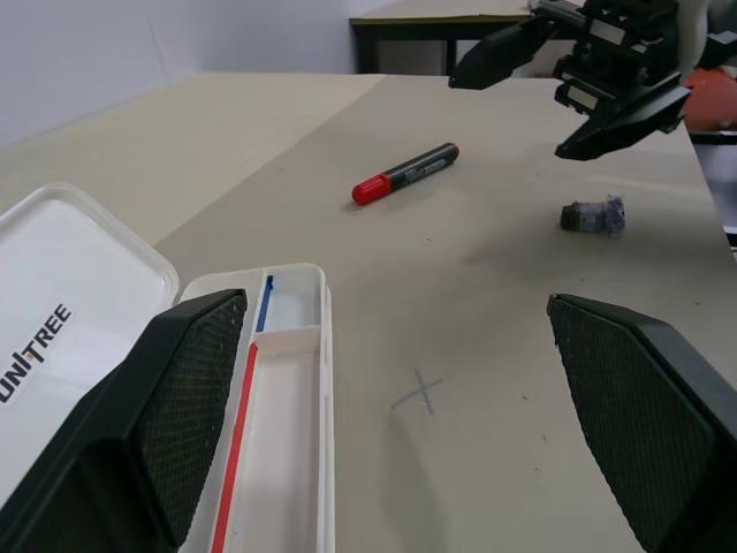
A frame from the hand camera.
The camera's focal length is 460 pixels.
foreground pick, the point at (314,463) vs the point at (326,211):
The point at (314,463).
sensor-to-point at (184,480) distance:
0.068 meters.
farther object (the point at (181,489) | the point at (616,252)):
The point at (616,252).
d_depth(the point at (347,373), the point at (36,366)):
0.058 meters.
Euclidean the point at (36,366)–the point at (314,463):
0.116 meters.
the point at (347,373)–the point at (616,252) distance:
0.200 meters.
